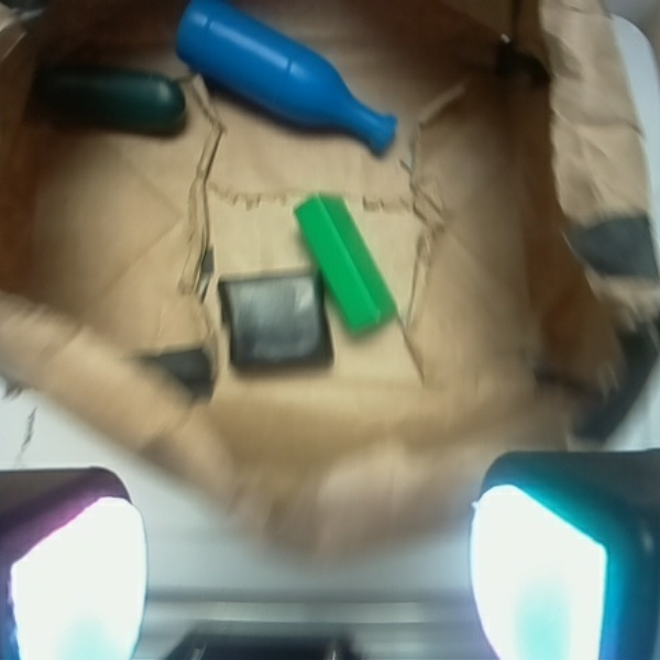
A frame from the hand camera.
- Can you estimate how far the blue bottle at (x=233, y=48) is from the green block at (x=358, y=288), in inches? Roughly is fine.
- 5 inches
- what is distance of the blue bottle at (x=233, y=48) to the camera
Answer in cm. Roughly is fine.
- 20 centimetres
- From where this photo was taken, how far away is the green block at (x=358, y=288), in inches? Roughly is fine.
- 8 inches
